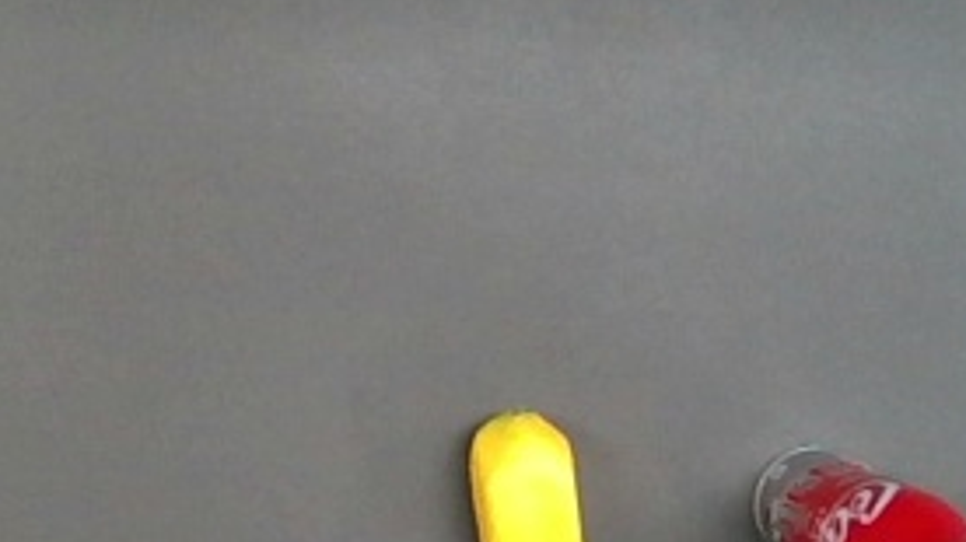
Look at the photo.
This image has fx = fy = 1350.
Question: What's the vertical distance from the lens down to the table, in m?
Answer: 0.602 meters

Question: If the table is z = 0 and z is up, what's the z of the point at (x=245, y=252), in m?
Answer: 0.000 meters

